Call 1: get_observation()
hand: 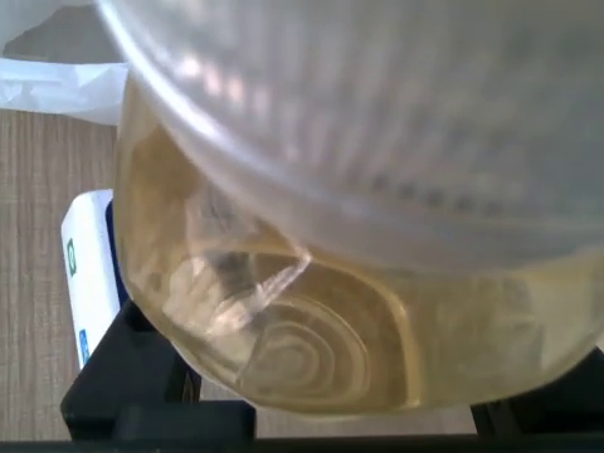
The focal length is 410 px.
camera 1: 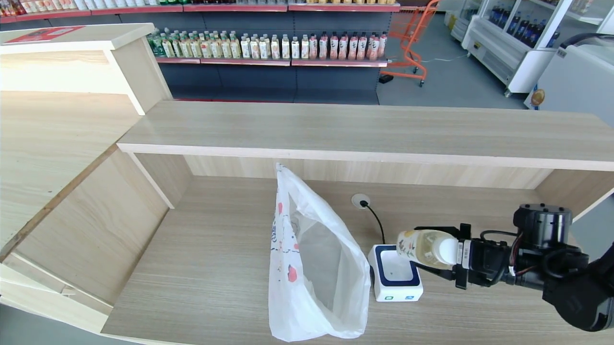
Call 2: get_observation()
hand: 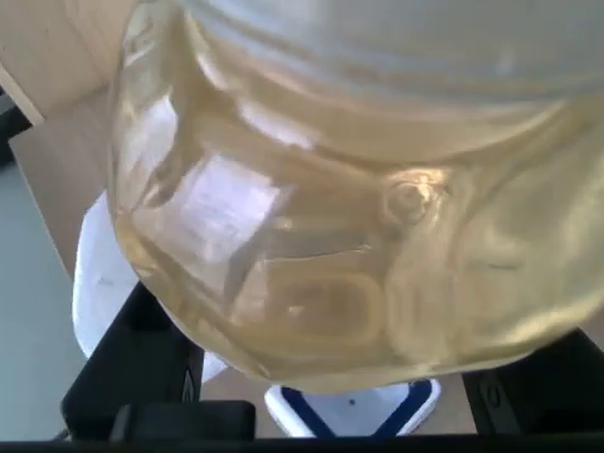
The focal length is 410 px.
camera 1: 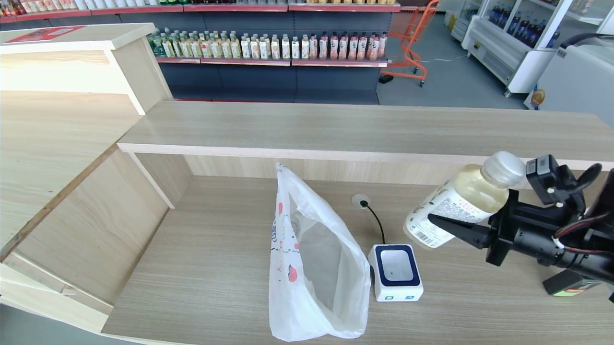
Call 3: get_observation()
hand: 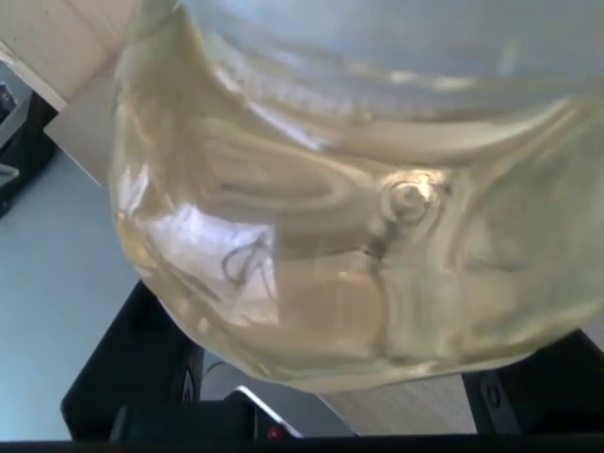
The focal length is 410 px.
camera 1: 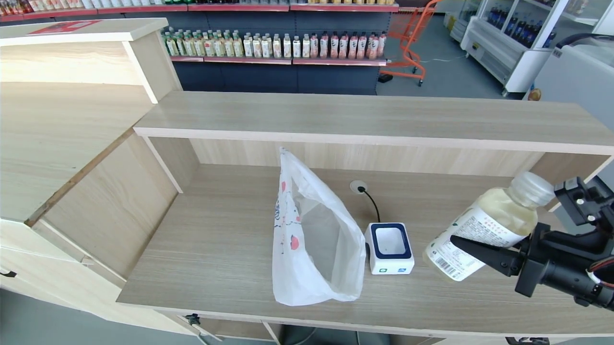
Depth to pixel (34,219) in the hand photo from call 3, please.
roughly 161 centimeters
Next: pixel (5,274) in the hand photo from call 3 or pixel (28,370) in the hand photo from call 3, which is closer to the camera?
pixel (28,370) in the hand photo from call 3
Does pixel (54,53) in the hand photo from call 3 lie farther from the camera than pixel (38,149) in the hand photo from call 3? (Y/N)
N
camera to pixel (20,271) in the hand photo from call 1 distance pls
roughly 20 centimeters
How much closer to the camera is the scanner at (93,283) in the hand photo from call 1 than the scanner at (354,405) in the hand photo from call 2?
13 centimeters
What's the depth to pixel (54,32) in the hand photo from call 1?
roughly 24 centimeters
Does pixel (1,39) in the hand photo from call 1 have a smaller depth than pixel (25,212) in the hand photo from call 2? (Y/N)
Y
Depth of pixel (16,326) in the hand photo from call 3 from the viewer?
roughly 139 centimeters
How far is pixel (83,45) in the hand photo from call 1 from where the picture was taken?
roughly 25 centimeters
